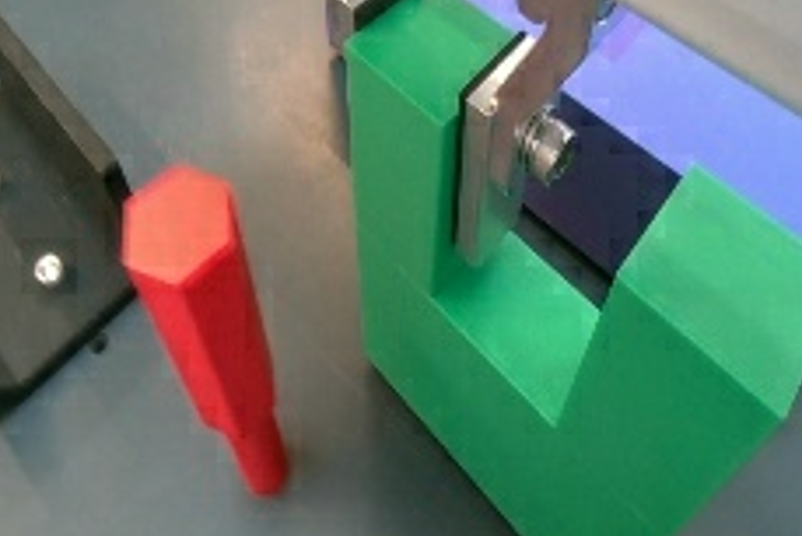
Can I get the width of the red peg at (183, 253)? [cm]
Approximately 2.0 cm
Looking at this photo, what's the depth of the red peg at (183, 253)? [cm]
Approximately 10.2 cm
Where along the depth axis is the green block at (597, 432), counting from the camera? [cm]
Approximately 12.5 cm
